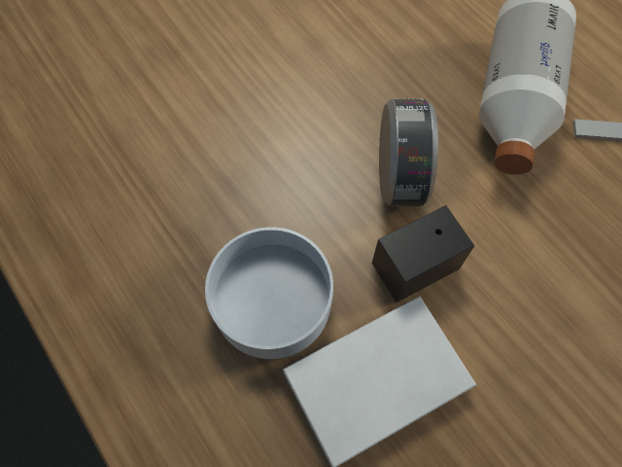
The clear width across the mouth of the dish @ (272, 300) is 9.0 centimeters.
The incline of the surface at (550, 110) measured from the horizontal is 48°.
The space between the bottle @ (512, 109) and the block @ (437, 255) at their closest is 6.8 centimeters.
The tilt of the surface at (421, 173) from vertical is 37°.
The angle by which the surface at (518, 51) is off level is 29°.
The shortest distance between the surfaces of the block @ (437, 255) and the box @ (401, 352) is 0.7 centimeters.
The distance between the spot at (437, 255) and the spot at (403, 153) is 7.9 centimeters.
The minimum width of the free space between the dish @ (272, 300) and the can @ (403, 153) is 6.8 centimeters.
